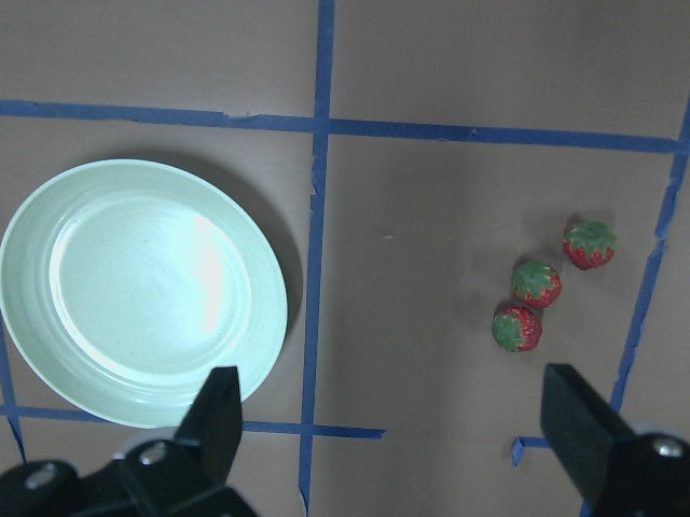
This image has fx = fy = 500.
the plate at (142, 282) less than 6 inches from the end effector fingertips No.
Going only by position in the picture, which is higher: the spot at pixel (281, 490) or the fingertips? In the picture, the fingertips appear higher than the spot at pixel (281, 490).
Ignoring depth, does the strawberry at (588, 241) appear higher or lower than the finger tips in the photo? In the photo, the strawberry at (588, 241) appears higher than the finger tips.
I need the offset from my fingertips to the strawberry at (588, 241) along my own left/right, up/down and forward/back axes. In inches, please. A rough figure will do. 5 inches right; 1 inch up; 7 inches forward.
